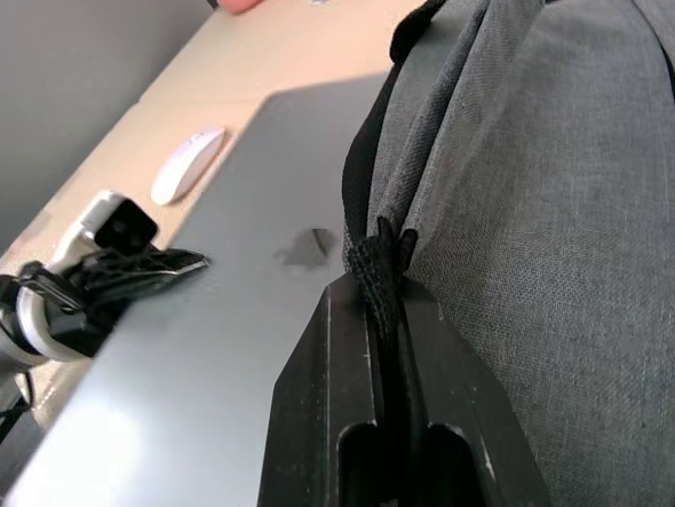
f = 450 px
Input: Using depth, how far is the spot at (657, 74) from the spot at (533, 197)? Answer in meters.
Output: 0.084 meters.
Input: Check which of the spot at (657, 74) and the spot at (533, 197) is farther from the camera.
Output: The spot at (657, 74).
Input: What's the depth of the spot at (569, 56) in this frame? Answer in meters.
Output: 0.170 meters.
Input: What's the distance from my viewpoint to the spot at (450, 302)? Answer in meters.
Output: 0.106 meters.
